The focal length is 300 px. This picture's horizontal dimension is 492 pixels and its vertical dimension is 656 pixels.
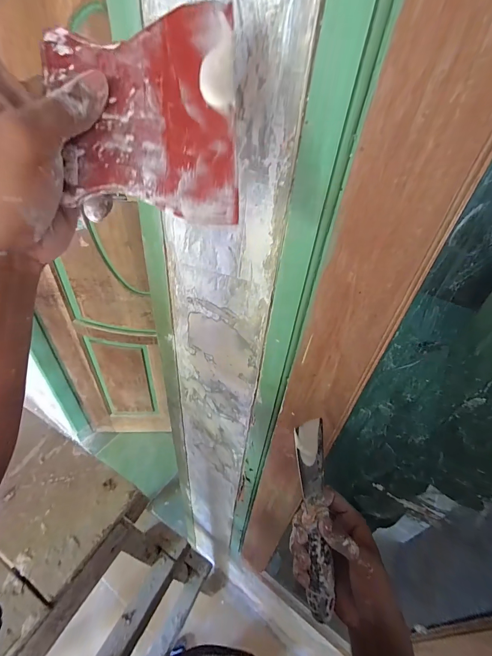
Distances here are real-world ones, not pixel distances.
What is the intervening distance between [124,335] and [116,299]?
193 mm

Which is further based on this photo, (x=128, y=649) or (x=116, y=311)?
(x=116, y=311)

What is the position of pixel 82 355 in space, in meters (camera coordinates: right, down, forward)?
(-0.661, 0.112, 1.213)

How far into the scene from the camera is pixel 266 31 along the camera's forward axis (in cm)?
18.8

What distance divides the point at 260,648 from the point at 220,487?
0.949 metres

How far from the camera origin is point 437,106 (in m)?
0.162

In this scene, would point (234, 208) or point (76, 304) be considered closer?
point (234, 208)

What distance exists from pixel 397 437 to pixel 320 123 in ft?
0.954

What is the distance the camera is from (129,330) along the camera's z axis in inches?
46.13

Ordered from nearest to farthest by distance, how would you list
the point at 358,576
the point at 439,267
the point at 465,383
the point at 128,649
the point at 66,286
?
the point at 439,267 → the point at 465,383 → the point at 358,576 → the point at 128,649 → the point at 66,286

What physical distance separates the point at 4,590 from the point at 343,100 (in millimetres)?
575

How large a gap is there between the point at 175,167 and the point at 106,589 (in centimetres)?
140.4

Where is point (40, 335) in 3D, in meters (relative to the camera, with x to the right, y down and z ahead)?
(-0.778, 0.030, 1.136)

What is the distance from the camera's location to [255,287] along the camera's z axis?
305 mm

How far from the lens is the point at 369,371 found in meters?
0.283

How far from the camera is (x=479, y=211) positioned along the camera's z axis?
182 millimetres

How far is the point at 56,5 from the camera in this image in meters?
0.596

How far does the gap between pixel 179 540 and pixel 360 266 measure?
0.711 metres

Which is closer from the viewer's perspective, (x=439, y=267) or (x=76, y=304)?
(x=439, y=267)

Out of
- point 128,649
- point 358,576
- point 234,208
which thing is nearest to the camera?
point 234,208

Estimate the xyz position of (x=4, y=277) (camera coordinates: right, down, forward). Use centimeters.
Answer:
(-13.4, -2.8, 16.6)

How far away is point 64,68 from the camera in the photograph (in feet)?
0.540

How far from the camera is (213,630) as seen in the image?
114.4cm
